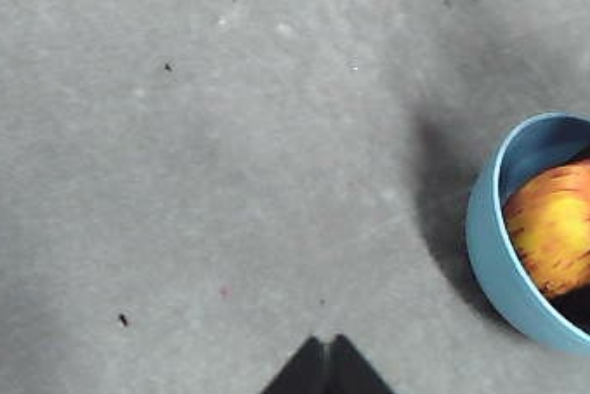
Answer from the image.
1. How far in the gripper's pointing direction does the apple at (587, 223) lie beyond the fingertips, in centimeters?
21.0 cm.
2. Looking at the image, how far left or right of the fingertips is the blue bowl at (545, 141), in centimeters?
Right by 10.8 cm.
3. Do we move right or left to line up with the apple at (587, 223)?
Right.
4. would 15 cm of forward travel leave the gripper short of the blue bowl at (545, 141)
Yep.
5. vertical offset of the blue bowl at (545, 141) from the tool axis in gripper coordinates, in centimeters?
Down by 5.6 cm.
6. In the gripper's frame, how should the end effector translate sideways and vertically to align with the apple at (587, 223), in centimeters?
Right by 11.2 cm, then down by 7.3 cm.
